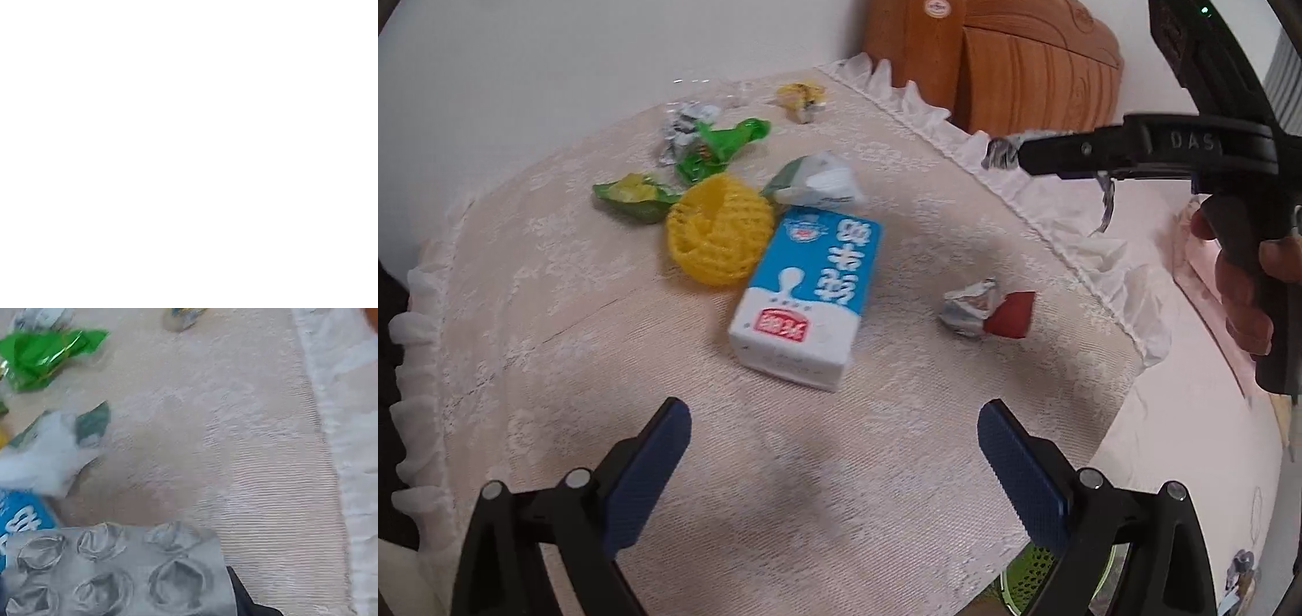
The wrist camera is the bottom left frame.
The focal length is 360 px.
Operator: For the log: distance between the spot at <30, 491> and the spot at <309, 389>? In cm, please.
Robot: About 21.6 centimeters apart.
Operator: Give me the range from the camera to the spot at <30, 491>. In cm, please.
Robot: Roughly 20.1 centimeters from the viewpoint.
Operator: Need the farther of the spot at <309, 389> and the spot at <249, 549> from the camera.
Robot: The spot at <309, 389> is the farther one.
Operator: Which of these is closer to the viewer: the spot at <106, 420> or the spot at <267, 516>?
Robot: Going with the spot at <267, 516>.
